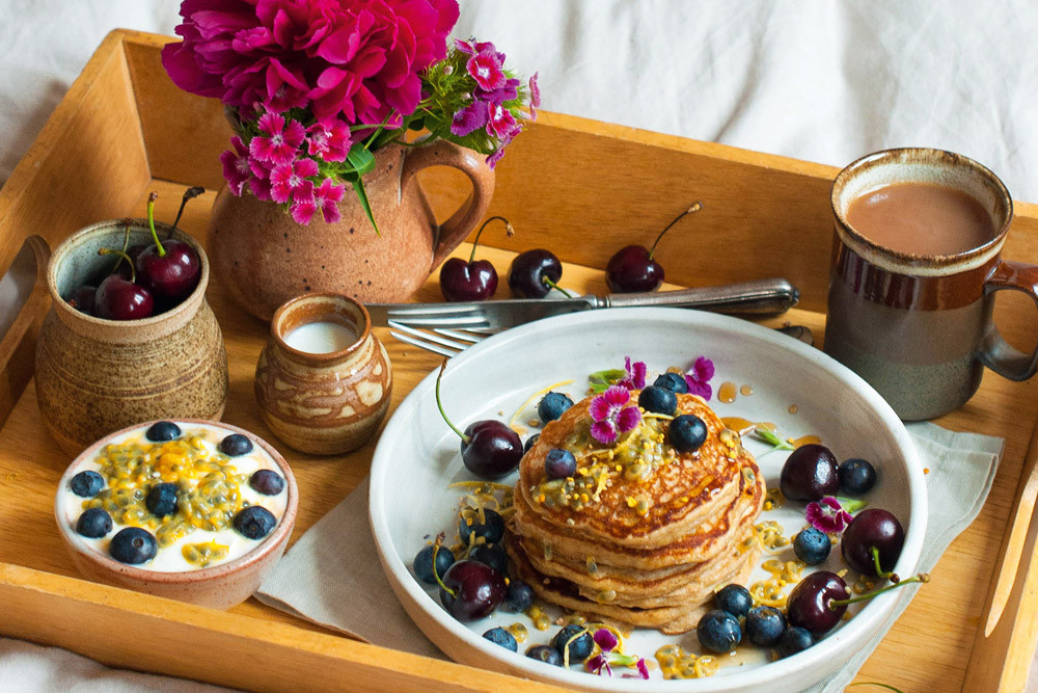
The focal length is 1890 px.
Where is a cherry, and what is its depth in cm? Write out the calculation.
Location: (485, 443)
Opposite edges: (436, 377), (511, 472)
Size in pixels = sqrt((511 - 436)^2 + (472 - 377)^2) = 121 px
True size: about 5.0 cm
Distance from the camera = focal length * true size / size in pixels = 1890 * 5.0 / 121 = 78.1 cm
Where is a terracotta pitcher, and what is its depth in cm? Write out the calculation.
Location: (349, 242)
Opposite edges: (214, 273), (492, 192)
Size in pixels = sqrt((492 - 214)^2 + (273 - 192)^2) = 290 px
True size: about 12.7 cm
Distance from the camera = focal length * true size / size in pixels = 1890 * 12.7 / 290 = 82.8 cm
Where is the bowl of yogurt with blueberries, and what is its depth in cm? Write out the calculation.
Location: (179, 510)
Opposite edges: (54, 506), (295, 514)
Size in pixels = sqrt((295 - 54)^2 + (514 - 506)^2) = 241 px
True size: about 9.3 cm
Distance from the camera = focal length * true size / size in pixels = 1890 * 9.3 / 241 = 72.9 cm
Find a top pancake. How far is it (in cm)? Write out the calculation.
Location: (633, 478)
Opposite edges: (519, 484), (754, 465)
Size in pixels = sqrt((754 - 519)^2 + (484 - 465)^2) = 236 px
True size: about 9.1 cm
Distance from the camera = focal length * true size / size in pixels = 1890 * 9.1 / 236 = 72.9 cm
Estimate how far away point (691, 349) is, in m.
0.841
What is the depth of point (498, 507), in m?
0.782
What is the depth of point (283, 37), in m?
0.729
